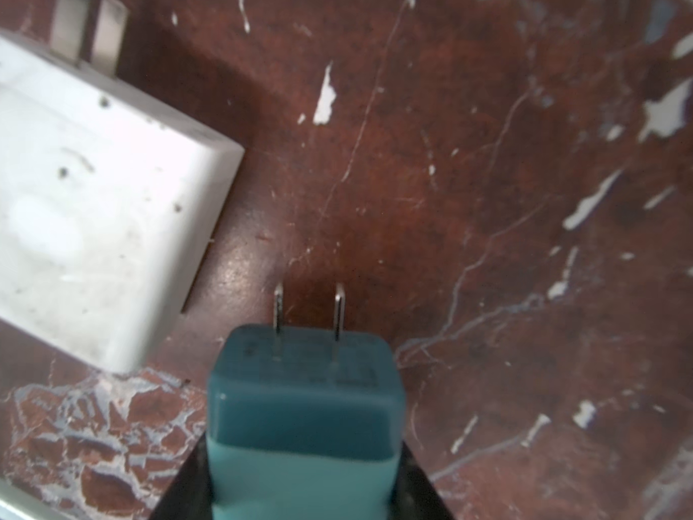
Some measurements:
If I'm looking through this camera, how far away is the spot at (x=69, y=266)? No need to be exact. Answer in a sentence.
The spot at (x=69, y=266) has a depth from the camera of 66 millimetres.
Can you tell me which is farther away, the spot at (x=317, y=245) or the spot at (x=648, y=435)? Answer in a sentence.
Of the spot at (x=317, y=245) and the spot at (x=648, y=435), the more remote from the camera is the spot at (x=648, y=435).
So how far away from us is the teal two-prong plug at (x=303, y=415) in this picture? No need to be exact. Answer in a sentence.
The camera is separated from the teal two-prong plug at (x=303, y=415) by 67 millimetres.
Given 80 millimetres, is the spot at (x=370, y=189) nearer the camera than that?
No
Need depth of the spot at (x=357, y=180) from the camera. No need to be exact. Answer in a sentence.
The spot at (x=357, y=180) lies at roughly 95 millimetres from the camera.
Check whether the distance from the camera to the spot at (x=213, y=509) exceeds 50 millimetres.
Yes
distance from camera to the spot at (x=502, y=5)? No need to be exact. Answer in a sentence.
The camera sees the spot at (x=502, y=5) at a depth of 86 millimetres.
How far does the teal two-prong plug at (x=303, y=415) sit from the spot at (x=317, y=245)? No need to be exact. Answer in a sentence.
A string stretched from the spot at (x=317, y=245) to the teal two-prong plug at (x=303, y=415) would measure 46 millimetres.
